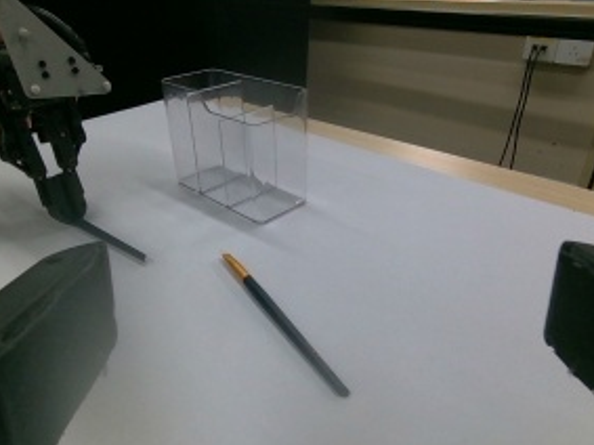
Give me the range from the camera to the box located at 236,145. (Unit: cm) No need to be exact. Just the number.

35

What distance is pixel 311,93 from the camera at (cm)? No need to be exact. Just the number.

184

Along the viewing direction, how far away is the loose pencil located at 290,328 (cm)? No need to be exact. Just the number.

26

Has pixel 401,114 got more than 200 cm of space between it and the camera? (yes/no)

No

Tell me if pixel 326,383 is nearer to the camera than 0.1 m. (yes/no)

No

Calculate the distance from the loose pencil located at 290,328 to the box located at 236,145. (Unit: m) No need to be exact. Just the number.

0.16

